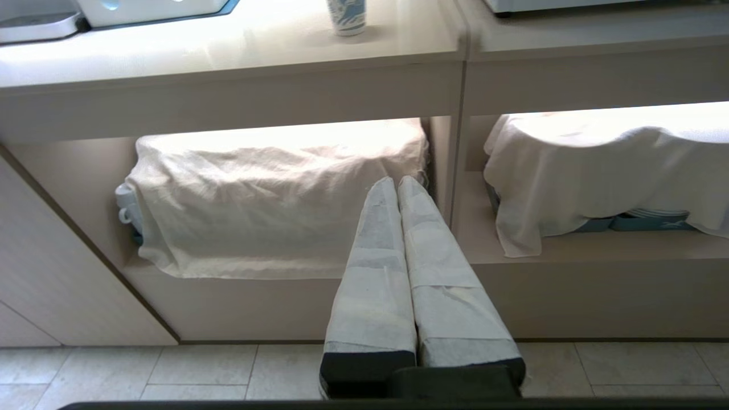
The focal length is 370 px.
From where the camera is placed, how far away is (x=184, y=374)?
1.16 meters

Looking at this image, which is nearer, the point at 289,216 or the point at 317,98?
the point at 317,98

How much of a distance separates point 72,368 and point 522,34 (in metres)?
1.58

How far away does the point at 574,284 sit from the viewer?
90.6 cm

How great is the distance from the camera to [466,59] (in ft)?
1.72

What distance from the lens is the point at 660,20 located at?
535mm

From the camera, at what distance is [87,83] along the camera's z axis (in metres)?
0.57

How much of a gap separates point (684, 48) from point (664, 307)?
29.54 inches

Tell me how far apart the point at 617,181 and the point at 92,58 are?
1055 mm

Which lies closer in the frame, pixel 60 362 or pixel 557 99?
pixel 557 99

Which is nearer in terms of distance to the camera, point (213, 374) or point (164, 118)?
point (164, 118)

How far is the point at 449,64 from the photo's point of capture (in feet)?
1.76

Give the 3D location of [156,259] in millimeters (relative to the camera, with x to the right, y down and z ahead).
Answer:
(-533, 129, 937)

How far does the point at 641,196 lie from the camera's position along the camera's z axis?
2.636ft

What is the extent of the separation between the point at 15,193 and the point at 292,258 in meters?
0.57

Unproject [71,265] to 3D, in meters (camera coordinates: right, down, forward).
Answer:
(-0.724, 0.138, 0.901)

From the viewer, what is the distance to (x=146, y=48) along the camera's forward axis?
26.05 inches
